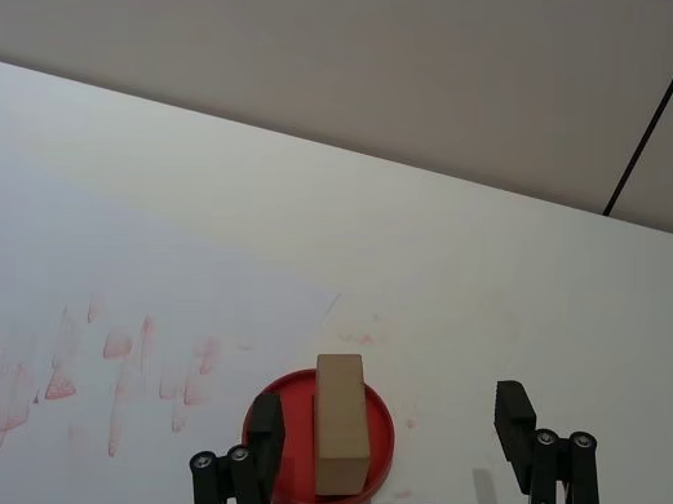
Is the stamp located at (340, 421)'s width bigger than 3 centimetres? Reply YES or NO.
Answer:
NO
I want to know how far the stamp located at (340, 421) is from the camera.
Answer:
about 0.189 metres
